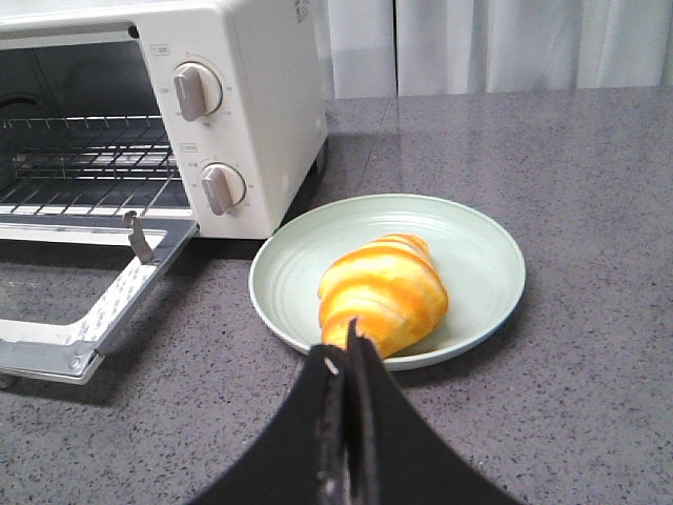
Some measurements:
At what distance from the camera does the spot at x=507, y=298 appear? 342 millimeters
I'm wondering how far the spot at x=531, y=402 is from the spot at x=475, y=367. 37 millimeters
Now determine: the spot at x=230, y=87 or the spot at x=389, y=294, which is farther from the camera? the spot at x=230, y=87
